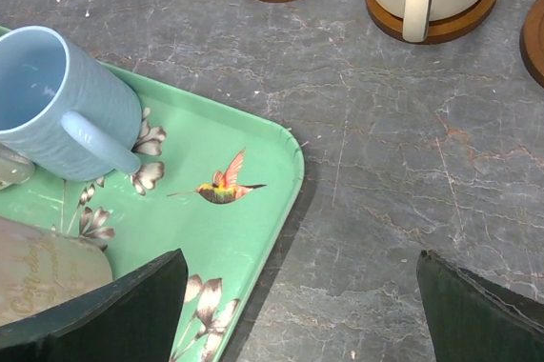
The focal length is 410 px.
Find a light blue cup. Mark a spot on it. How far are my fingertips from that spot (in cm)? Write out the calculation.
Where the fingertips would meet: pixel (300, 258), depth ≈ 15.0 cm
Light blue cup: pixel (50, 115), depth ≈ 28.6 cm
Ahead = object depth - fingertip depth = 28.6 - 15.0 = 13.6 cm
Right of the fingertips ≈ -17.7 cm
Down from the fingertips ≈ -8.4 cm
Distance = √(ahead² + right² + down²) = √(13.6² + (-17.7)² + (-8.4)²) = 23.8 cm
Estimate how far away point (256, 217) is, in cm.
32.2
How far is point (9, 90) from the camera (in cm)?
33.2
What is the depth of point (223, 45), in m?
0.379
